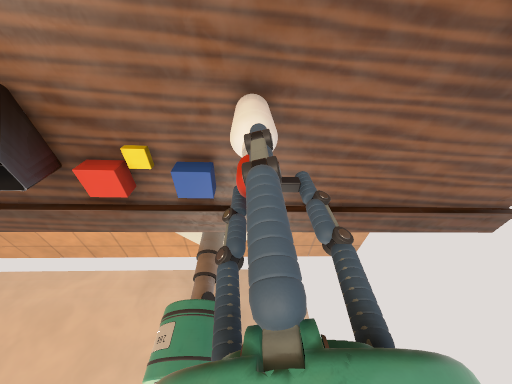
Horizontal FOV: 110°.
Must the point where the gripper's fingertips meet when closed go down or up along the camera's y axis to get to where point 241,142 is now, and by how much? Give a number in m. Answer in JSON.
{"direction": "up", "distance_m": 0.047}

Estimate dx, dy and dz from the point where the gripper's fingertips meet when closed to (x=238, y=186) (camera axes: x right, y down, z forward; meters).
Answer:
(-0.028, 0.011, -0.006)

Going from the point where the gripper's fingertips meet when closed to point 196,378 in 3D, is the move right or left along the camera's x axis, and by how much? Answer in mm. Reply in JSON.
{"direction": "left", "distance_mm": 24}

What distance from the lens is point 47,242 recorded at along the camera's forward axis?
1913mm

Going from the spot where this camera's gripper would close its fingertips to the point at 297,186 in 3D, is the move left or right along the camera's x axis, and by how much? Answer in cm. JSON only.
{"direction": "right", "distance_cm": 2.7}

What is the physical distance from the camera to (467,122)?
1.265ft

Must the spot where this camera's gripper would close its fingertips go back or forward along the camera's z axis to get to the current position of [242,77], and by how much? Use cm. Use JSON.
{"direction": "forward", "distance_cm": 14.6}

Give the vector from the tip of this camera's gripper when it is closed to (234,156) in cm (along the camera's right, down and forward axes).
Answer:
(-6.1, -6.6, 24.3)

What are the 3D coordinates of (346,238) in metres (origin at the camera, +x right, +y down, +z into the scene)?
(0.061, 0.031, 0.122)

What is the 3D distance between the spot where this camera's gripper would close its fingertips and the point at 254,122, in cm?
9.1

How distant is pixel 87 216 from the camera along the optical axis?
0.487m

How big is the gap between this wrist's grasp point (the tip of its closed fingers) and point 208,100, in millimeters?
251

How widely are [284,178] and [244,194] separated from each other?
0.041m

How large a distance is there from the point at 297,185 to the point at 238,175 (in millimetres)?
56

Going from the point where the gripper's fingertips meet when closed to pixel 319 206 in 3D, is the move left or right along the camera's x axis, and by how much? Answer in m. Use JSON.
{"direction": "right", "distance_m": 0.039}

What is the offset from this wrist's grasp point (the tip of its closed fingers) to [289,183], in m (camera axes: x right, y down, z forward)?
(0.020, 0.008, -0.007)

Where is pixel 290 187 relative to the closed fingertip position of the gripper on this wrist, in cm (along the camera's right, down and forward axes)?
(2.1, 1.2, -0.5)

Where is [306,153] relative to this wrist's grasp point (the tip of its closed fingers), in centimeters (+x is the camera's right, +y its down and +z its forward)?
(10.5, -7.3, 24.4)

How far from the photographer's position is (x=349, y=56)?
1.008 ft
